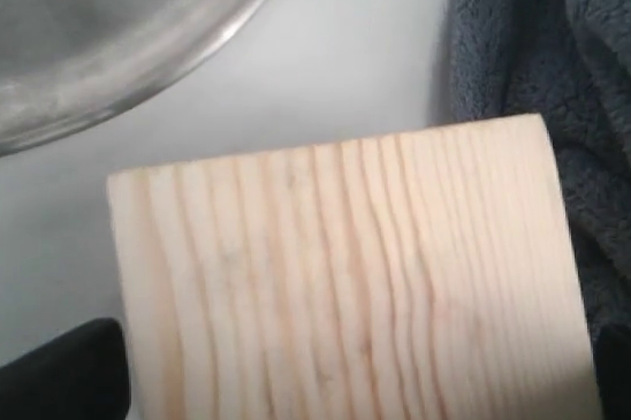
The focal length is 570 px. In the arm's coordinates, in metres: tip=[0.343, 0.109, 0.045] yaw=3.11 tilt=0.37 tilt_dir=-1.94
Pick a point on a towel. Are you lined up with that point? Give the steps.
Towel: at (615, 60)
Going straight down, the gripper lands at: (360, 392)
Gap right in the image ≈ 0.068 m
Gap up in the image ≈ 0.080 m
Image right, in the arm's axes = (cos(yaw), sin(yaw)) = (cos(3.11), sin(3.11)) = (-1.000, 0.032)
Image up, in the arm's axes = (-sin(yaw), cos(yaw)) = (-0.032, -1.000)
Move = gap right · image right + gap up · image up = 0.068 · (-1.000, 0.032) + 0.080 · (-0.032, -1.000) = (-0.071, -0.078) m
Target = tip + move = (0.343, 0.109) + (-0.071, -0.078) = (0.272, 0.031) m
Distance to move = √((-0.071)² + (-0.078)²) = 0.105 m
Lined up (within 0.02 m)? 0.105 ≥ 0.02, so no
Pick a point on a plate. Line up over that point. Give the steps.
Plate: at (78, 50)
Going straight down, the gripper lands at: (360, 392)
Gap right in the image ≈ -0.075 m
Gap up in the image ≈ 0.085 m
Image right, in the arm's axes = (cos(yaw), sin(yaw)) = (cos(3.11), sin(3.11)) = (-1.000, 0.032)
Image up, in the arm's axes = (-sin(yaw), cos(yaw)) = (-0.032, -1.000)
Move = gap right · image right + gap up · image up = -0.075 · (-1.000, 0.032) + 0.085 · (-0.032, -1.000) = (0.072, -0.087) m
Target = tip + move = (0.343, 0.109) + (0.072, -0.087) = (0.415, 0.022) m
Distance to move = √(0.072² + (-0.087)²) = 0.113 m
Already lined up (within 0.02 m)? 0.113 ≥ 0.02, so no
